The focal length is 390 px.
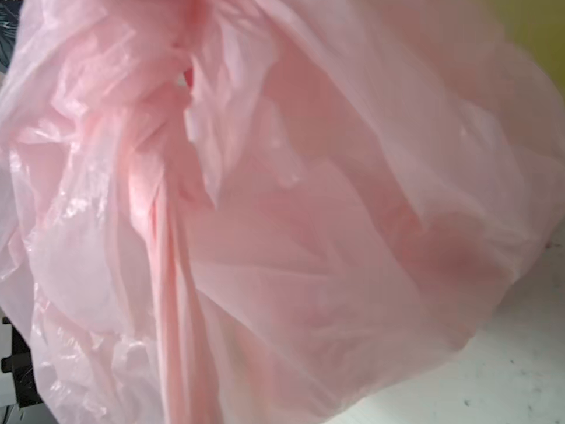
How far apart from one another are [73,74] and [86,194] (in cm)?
2.2

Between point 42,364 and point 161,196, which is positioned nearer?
point 161,196

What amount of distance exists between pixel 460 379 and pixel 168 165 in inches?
9.62

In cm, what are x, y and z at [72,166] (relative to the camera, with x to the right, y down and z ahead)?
(-4.4, -0.9, 7.4)

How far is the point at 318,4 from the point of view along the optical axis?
0.08m

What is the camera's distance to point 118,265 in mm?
76

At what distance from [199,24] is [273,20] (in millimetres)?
14

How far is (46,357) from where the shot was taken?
0.334 feet

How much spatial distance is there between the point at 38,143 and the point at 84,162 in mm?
18

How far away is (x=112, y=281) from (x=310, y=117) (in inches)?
2.06

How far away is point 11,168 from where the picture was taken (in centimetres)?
8.5

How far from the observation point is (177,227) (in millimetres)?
68

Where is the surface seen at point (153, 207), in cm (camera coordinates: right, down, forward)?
(-2.3, -0.1, 6.7)

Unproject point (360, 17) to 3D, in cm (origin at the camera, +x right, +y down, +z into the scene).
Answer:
(1.3, -3.5, 8.3)

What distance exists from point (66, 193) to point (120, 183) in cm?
1.6

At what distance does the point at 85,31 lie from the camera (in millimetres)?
69

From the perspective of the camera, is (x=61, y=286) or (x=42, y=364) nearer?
(x=61, y=286)

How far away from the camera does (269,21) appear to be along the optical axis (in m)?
0.08

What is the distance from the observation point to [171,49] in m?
0.07

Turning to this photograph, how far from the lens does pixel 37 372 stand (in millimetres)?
106
